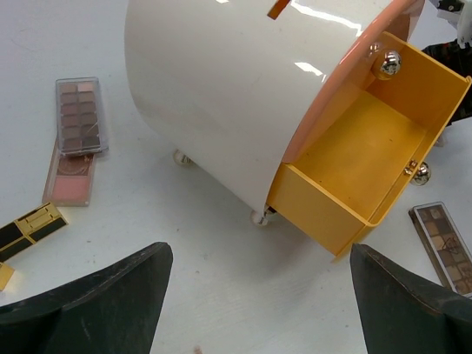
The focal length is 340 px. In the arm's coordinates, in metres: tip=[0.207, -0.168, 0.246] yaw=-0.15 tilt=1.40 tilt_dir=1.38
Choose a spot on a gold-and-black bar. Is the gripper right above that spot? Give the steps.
Gold-and-black bar: at (30, 229)
Spot straight below the gripper: (219, 338)
Gap right in the image ≈ -0.200 m
Gap up in the image ≈ 0.094 m
Image right, in the arm's axes = (cos(yaw), sin(yaw)) = (cos(-0.15), sin(-0.15)) = (0.989, -0.149)
Image up, in the arm's axes = (-sin(yaw), cos(yaw)) = (0.149, 0.989)
Move = gap right × image right + gap up × image up = -0.200 × (0.989, -0.149) + 0.094 × (0.149, 0.989) = (-0.184, 0.123) m
Target = tip + move = (0.207, -0.168) + (-0.184, 0.123) = (0.023, -0.045) m
Length of the move = √((-0.184)² + 0.123²) = 0.221 m
Lined up (within 0.02 m)? 0.221 ≥ 0.02, so no
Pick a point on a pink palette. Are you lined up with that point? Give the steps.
Pink palette: at (71, 178)
Spot straight below the gripper: (219, 338)
Gap right in the image ≈ -0.184 m
Gap up in the image ≈ 0.166 m
Image right, in the arm's axes = (cos(yaw), sin(yaw)) = (cos(-0.15), sin(-0.15)) = (0.989, -0.149)
Image up, in the arm's axes = (-sin(yaw), cos(yaw)) = (0.149, 0.989)
Move = gap right × image right + gap up × image up = -0.184 × (0.989, -0.149) + 0.166 × (0.149, 0.989) = (-0.157, 0.192) m
Target = tip + move = (0.207, -0.168) + (-0.157, 0.192) = (0.050, 0.024) m
Length of the move = √((-0.157)² + 0.192²) = 0.248 m
Lined up (within 0.02 m)? 0.248 ≥ 0.02, so no
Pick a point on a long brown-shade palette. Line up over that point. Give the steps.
Long brown-shade palette: at (81, 116)
Spot straight below the gripper: (219, 338)
Gap right in the image ≈ -0.193 m
Gap up in the image ≈ 0.251 m
Image right, in the arm's axes = (cos(yaw), sin(yaw)) = (cos(-0.15), sin(-0.15)) = (0.989, -0.149)
Image up, in the arm's axes = (-sin(yaw), cos(yaw)) = (0.149, 0.989)
Move = gap right × image right + gap up × image up = -0.193 × (0.989, -0.149) + 0.251 × (0.149, 0.989) = (-0.153, 0.277) m
Target = tip + move = (0.207, -0.168) + (-0.153, 0.277) = (0.054, 0.109) m
Length of the move = √((-0.153)² + 0.277²) = 0.316 m
Already lined up (within 0.02 m)? 0.316 ≥ 0.02, so no
